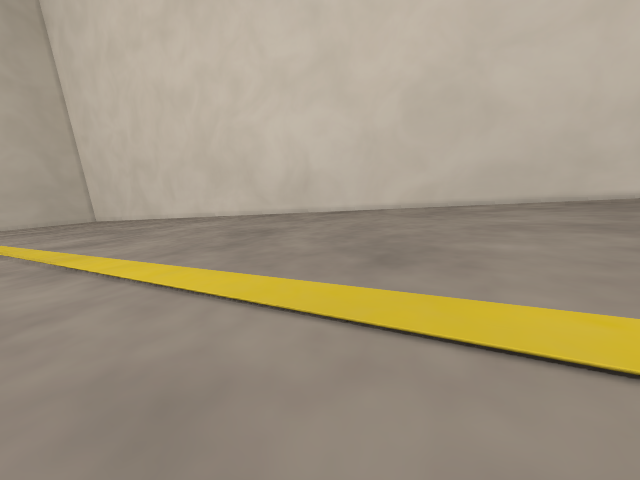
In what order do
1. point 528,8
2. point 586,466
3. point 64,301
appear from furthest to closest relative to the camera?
point 528,8 > point 64,301 > point 586,466

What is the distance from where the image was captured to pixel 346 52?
1375 millimetres

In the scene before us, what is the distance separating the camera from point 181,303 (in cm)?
27.3

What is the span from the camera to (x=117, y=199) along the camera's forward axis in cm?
294.4

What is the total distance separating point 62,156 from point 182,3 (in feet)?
8.850

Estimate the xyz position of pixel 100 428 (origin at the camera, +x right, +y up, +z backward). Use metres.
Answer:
(-0.117, -0.101, -0.123)

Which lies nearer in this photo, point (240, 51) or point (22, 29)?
point (240, 51)

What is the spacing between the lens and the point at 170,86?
210.2 cm

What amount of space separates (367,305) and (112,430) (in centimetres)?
18.8

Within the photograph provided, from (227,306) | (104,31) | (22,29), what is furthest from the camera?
(22,29)

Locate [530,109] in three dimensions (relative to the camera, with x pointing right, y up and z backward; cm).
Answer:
(97.8, 60.6, -106.8)

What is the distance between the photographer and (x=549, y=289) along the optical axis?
23.7 cm

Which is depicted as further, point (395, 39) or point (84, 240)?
point (395, 39)

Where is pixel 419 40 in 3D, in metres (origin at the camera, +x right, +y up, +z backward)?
(0.521, 1.045, -1.204)

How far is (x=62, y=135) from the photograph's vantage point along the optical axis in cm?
302.8

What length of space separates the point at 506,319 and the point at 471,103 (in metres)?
1.380

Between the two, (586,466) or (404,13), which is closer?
(586,466)

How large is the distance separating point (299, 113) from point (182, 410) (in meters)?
1.753

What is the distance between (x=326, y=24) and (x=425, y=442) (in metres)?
1.902

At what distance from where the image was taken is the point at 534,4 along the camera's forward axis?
3.271 feet

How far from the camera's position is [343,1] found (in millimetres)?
1328

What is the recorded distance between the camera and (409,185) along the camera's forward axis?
1365 millimetres

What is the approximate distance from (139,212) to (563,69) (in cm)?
370.8
